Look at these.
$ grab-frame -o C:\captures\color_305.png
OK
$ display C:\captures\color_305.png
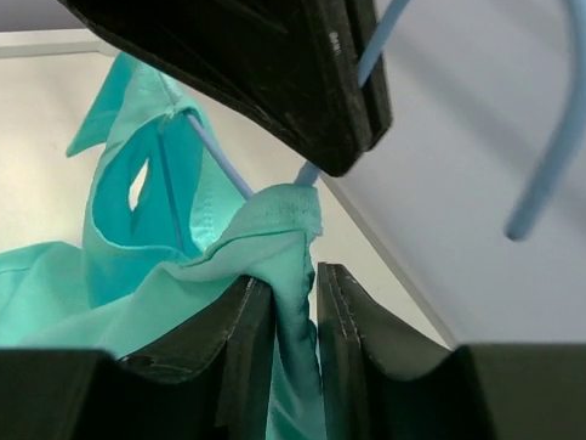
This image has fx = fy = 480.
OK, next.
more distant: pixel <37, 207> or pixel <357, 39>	Pixel <37, 207>.
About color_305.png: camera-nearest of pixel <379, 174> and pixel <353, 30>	Pixel <353, 30>.
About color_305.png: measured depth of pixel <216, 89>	12.1 centimetres.
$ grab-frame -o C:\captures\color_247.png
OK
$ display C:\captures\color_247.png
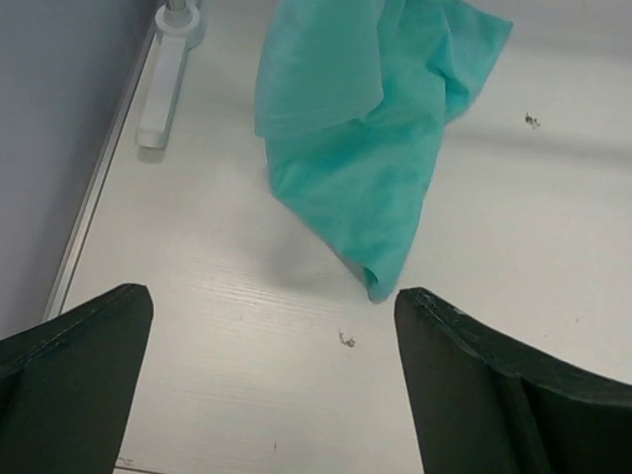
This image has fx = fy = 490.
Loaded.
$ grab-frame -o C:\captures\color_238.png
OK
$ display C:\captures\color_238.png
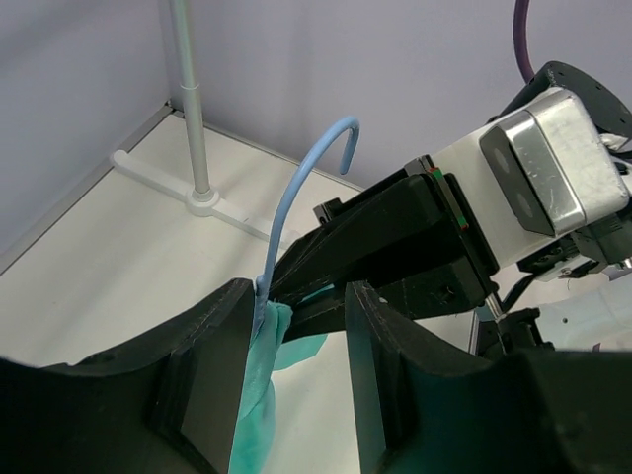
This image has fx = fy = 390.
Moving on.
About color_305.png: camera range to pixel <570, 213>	50.7 centimetres.
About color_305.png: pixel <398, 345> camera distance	8.0 centimetres.
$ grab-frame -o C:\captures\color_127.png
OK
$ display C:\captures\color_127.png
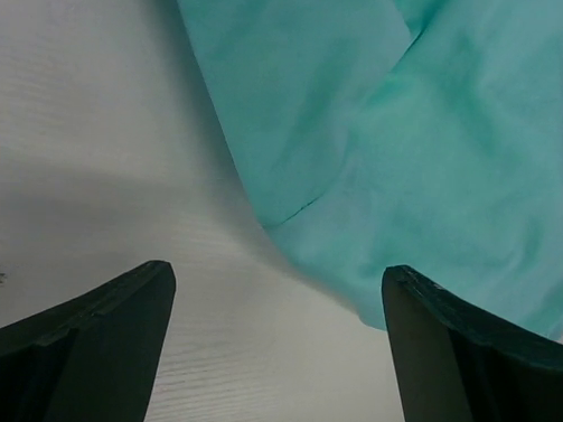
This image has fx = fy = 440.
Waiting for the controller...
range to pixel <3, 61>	15.4 centimetres.
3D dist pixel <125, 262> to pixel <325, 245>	9.3 centimetres.
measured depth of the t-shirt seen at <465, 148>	26.5 centimetres.
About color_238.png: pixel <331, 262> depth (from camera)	18.0 centimetres.
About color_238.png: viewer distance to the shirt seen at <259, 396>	18.2 centimetres.
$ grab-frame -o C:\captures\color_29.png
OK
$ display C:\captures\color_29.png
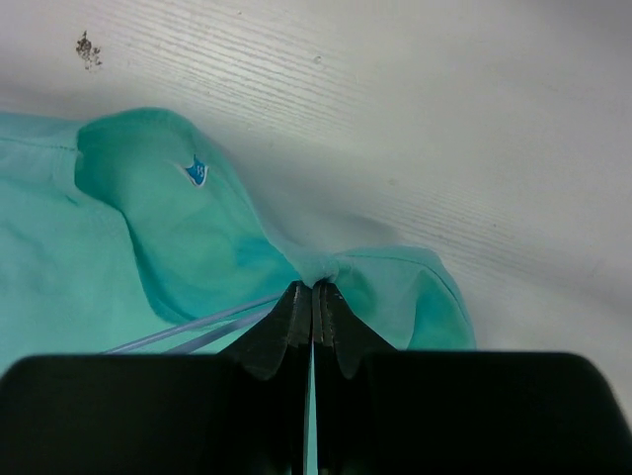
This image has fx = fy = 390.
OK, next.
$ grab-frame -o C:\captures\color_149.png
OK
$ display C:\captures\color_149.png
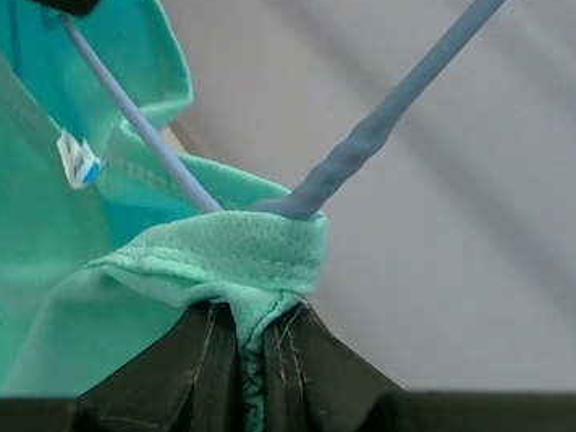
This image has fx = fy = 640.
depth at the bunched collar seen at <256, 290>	11.4 centimetres.
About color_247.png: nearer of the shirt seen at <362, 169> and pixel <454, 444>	Pixel <454, 444>.
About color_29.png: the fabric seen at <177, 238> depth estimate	24.6 centimetres.
